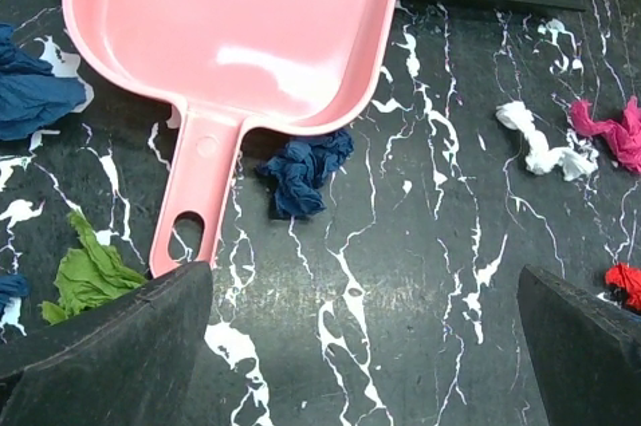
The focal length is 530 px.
> Gripper aimed at the pink dustpan at (x=234, y=4), within 3 centimetres? Answer in JSON.
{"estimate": false}
> Check the distance from my fingertips to the blue scrap at (x=10, y=89). (Unit: cm) Answer in JSON.
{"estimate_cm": 18}
> How big is the gap between the gripper tips and the white scrap at (x=512, y=114) in cm? Answer in JSON.
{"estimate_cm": 20}
> If you want to line up with the green scrap at (x=93, y=276), is it a left or a right move? Answer in JSON.
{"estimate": "left"}
> What is the depth gap between the gripper fingertips and the green scrap at (x=93, y=276), along the approach direction only in cm? Answer in JSON.
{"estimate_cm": 4}
